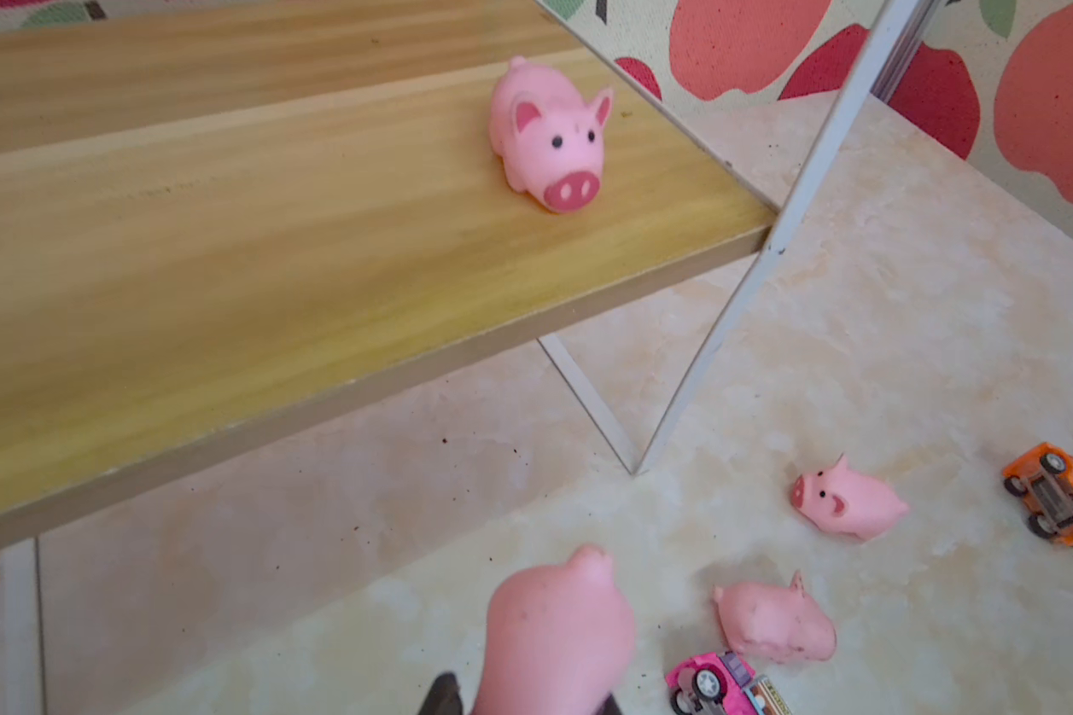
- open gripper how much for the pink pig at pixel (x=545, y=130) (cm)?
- Around 4 cm.
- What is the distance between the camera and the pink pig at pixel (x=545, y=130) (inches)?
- Around 6 in.
